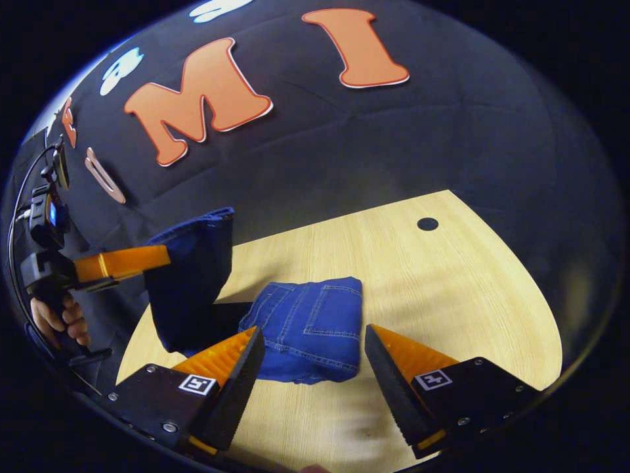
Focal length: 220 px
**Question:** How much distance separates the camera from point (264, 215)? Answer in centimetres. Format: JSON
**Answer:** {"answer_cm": 60.9}

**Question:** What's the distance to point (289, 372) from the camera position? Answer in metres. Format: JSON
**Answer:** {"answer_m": 0.265}

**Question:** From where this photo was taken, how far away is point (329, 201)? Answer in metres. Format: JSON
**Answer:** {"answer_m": 0.579}

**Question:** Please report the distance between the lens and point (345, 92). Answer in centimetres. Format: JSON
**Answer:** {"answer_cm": 34.7}

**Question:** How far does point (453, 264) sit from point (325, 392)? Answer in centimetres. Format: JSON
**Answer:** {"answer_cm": 34.0}

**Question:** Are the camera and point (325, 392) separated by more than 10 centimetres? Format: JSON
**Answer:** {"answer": true}

